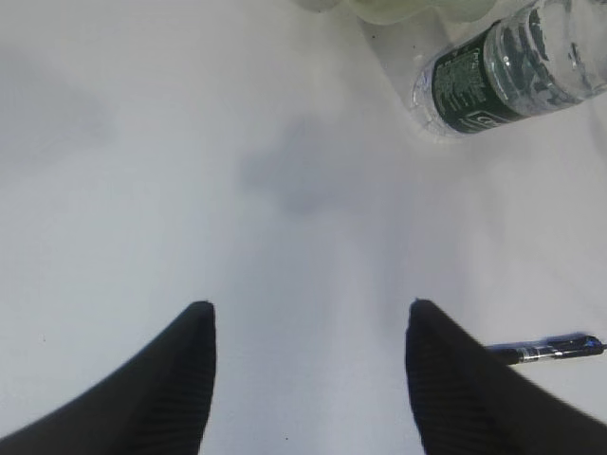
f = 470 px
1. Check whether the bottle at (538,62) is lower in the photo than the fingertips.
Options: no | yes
no
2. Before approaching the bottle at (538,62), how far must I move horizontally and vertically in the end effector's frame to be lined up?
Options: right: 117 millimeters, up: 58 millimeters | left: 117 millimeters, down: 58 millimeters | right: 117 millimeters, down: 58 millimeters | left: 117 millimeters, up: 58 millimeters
right: 117 millimeters, up: 58 millimeters
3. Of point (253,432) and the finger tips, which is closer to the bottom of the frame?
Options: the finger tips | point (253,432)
point (253,432)
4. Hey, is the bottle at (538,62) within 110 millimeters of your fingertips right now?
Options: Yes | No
No
